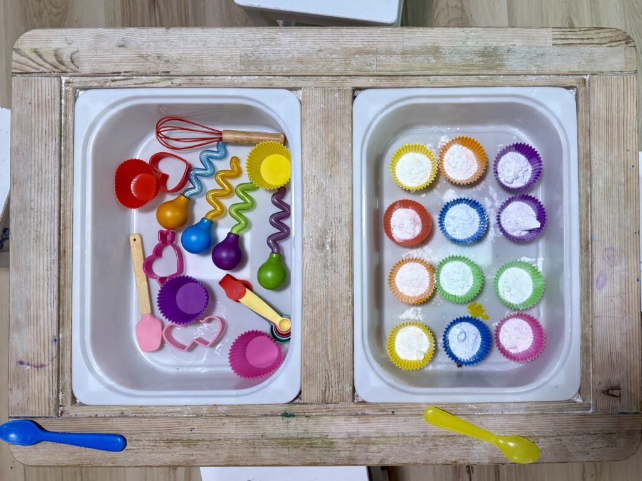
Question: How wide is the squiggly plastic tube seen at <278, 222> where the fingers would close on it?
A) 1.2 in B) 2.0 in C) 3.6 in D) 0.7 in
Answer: A

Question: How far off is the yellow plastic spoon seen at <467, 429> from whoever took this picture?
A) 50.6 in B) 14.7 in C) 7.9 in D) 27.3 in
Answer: D

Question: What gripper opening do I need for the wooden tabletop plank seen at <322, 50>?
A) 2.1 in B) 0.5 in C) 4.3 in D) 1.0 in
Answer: A

